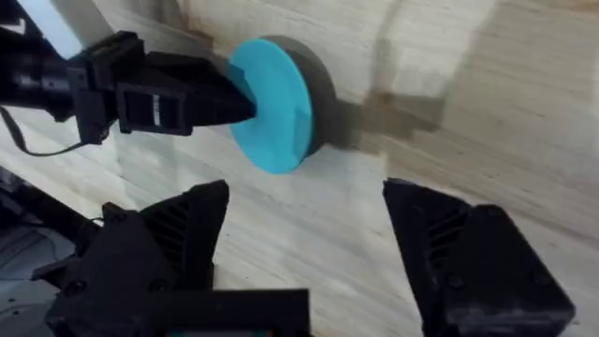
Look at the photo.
Depth estimate for the spot at pixel (19, 152), please.
(1) 58 cm
(2) 133 cm
(3) 88 cm
-> 1
Camera-to-spot at pixel (18, 237) range?
(1) 471 cm
(2) 240 cm
-> 2
how far between the spot at pixel (85, 306) and the spot at pixel (364, 83)
(1) 12 cm
(2) 23 cm
(3) 42 cm
-> 2
When you look at this picture and think about how far things are from the camera, which would you say is nearer, the spot at pixel (397, 201) or the spot at pixel (364, 83)?
(1) the spot at pixel (364, 83)
(2) the spot at pixel (397, 201)
-> 2
Give the 3D distance separating the spot at pixel (19, 152) and the spot at pixel (18, 237).
(1) 243 cm
(2) 442 cm
(3) 133 cm
(4) 804 cm
-> 1
What is the distance between the camera and the spot at pixel (231, 38)?
(1) 142 cm
(2) 30 cm
(3) 66 cm
-> 2
is the spot at pixel (323, 154) closer than 66 cm to the camera
(1) Yes
(2) No
-> 1
In this image, is the spot at pixel (85, 306) over 5 cm away from the camera?
(1) No
(2) Yes
-> 2
